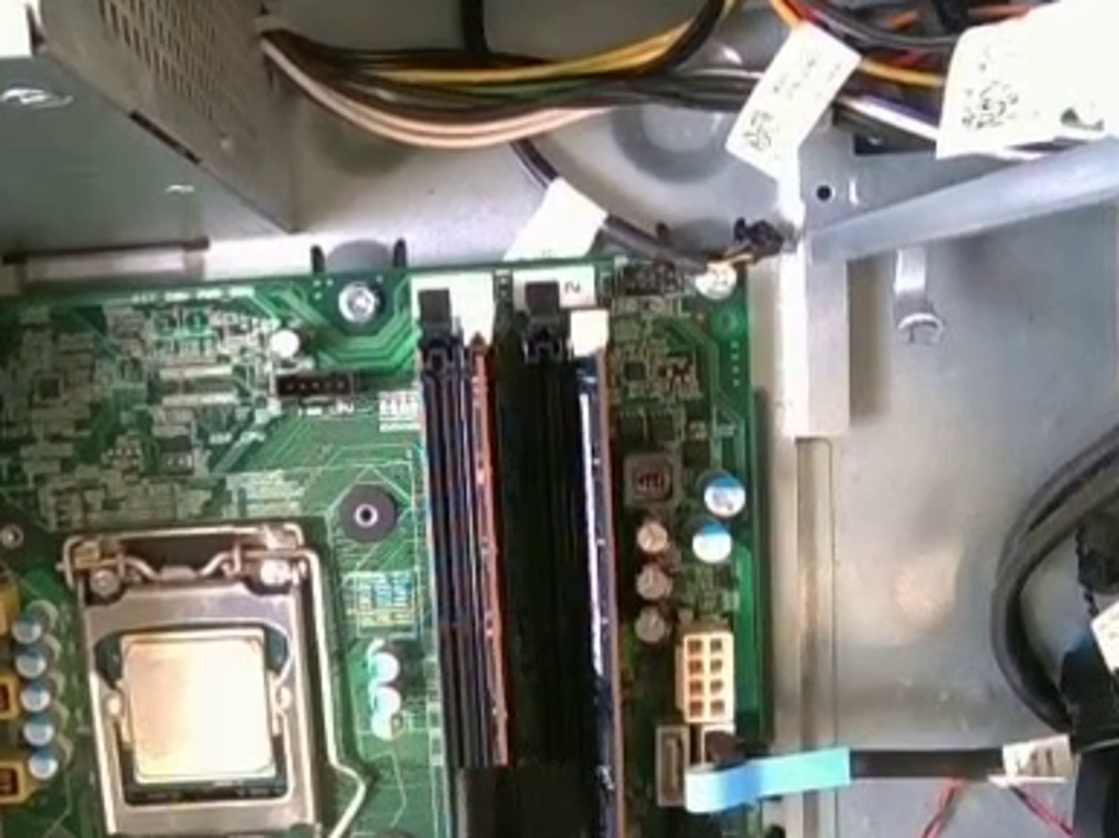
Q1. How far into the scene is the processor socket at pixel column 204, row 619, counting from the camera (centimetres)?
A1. ~23.7 centimetres

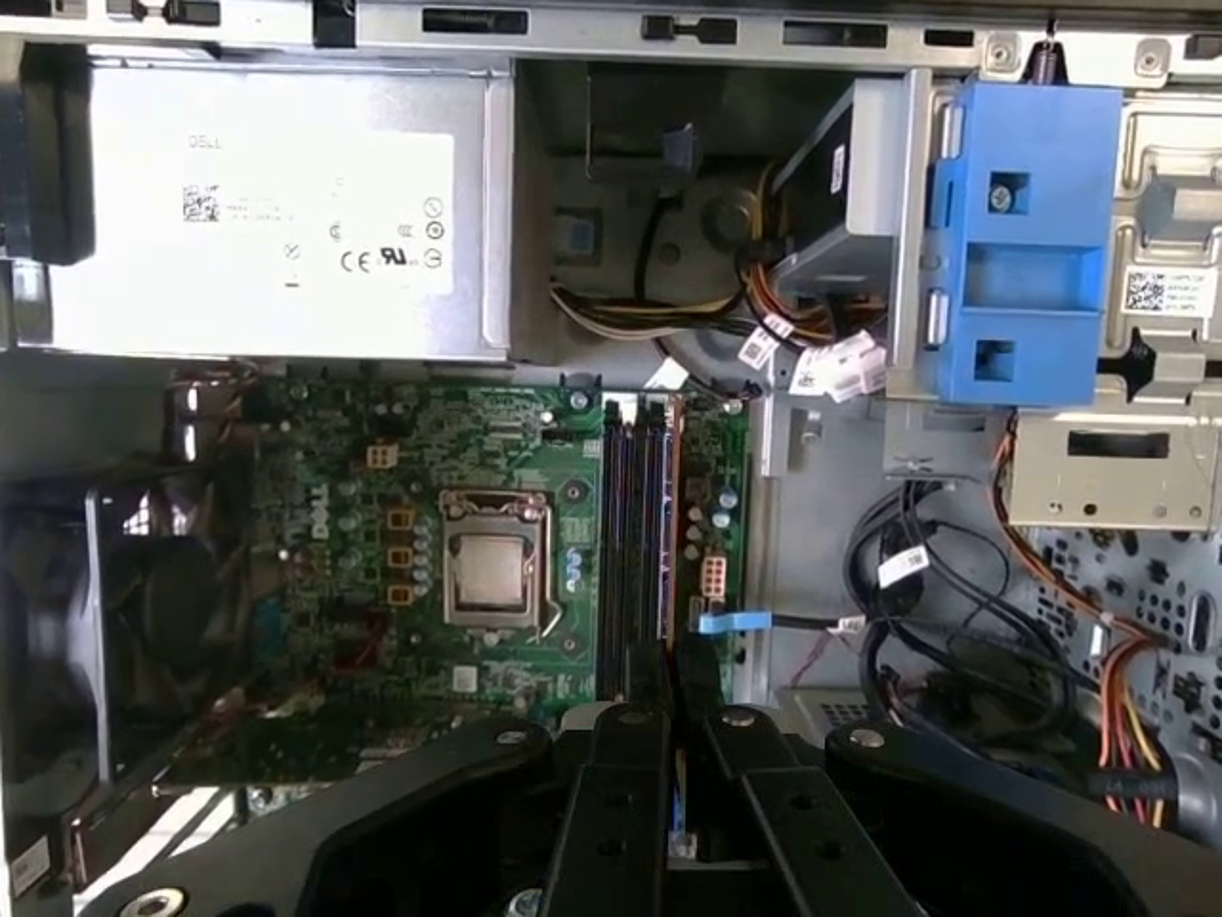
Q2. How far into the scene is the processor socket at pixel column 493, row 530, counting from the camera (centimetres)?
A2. ~35.7 centimetres

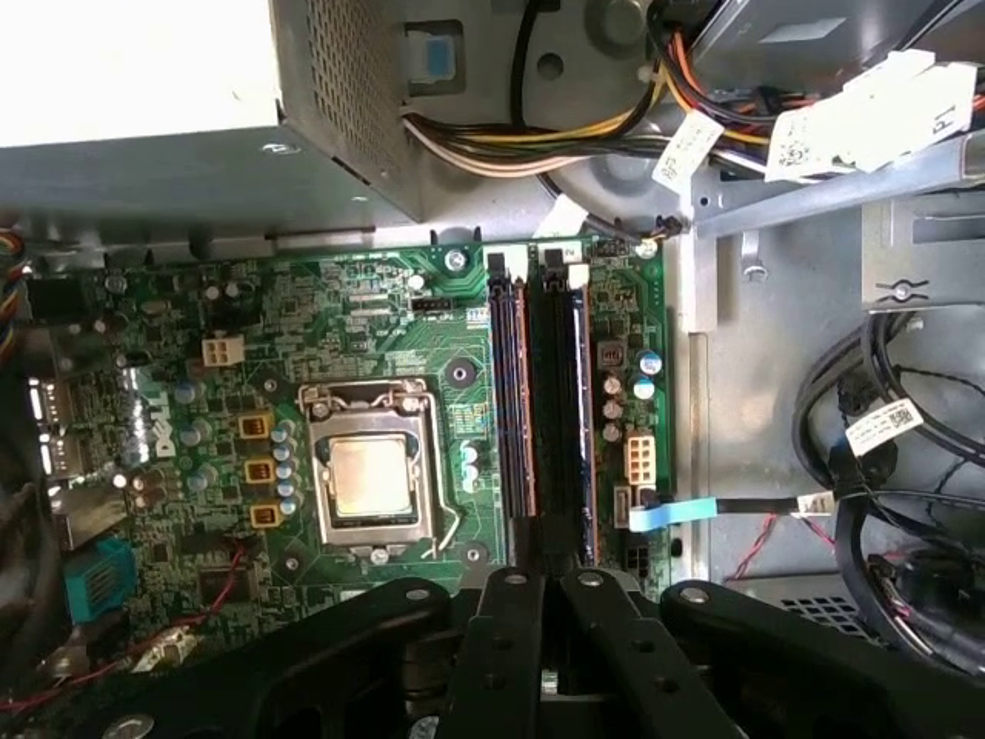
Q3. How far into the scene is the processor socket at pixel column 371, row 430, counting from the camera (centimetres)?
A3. ~23.6 centimetres

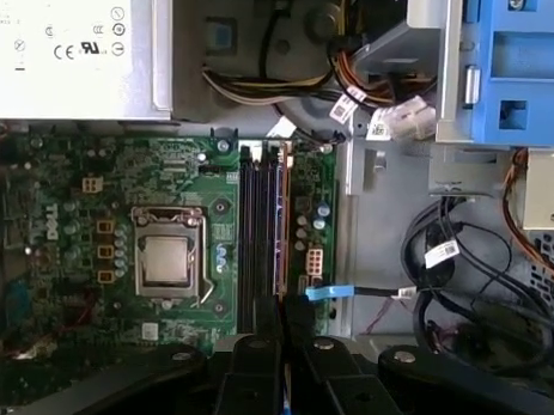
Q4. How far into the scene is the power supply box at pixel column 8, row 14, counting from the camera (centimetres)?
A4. ~18.5 centimetres

